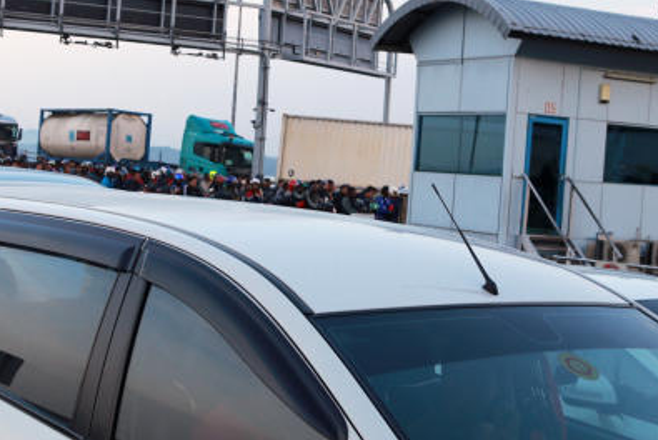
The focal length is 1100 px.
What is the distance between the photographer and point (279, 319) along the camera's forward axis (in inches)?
98.4

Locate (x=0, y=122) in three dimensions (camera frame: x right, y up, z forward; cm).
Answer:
(-1925, 571, 6387)

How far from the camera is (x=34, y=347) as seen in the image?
3142 millimetres

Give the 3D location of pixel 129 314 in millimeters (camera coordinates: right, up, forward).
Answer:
(-532, -250, 2886)

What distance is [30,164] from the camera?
129ft

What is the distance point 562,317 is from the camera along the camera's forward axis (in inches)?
115

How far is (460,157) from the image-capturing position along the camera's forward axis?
1758 cm

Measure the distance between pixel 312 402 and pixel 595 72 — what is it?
15.6m

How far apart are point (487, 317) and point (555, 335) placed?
0.21m

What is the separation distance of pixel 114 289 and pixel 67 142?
5420 centimetres

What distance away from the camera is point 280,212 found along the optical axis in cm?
371

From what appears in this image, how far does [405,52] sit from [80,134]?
37.3 meters

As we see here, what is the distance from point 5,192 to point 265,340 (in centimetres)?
179

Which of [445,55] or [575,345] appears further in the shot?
[445,55]

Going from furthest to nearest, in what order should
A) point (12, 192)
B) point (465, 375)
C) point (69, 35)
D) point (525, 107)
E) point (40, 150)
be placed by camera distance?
point (40, 150) > point (69, 35) > point (525, 107) > point (12, 192) > point (465, 375)

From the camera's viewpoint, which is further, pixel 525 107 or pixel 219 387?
pixel 525 107

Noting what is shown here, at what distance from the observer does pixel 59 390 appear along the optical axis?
9.76 feet

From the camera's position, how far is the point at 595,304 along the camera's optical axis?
3.10 metres

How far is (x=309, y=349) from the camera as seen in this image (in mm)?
2401

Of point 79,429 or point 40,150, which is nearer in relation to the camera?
point 79,429

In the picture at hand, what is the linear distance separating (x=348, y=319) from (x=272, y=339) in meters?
0.18

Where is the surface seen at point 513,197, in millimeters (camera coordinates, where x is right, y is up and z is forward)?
(2752, 326, 16585)

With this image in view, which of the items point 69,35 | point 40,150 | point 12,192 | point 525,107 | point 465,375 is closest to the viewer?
point 465,375
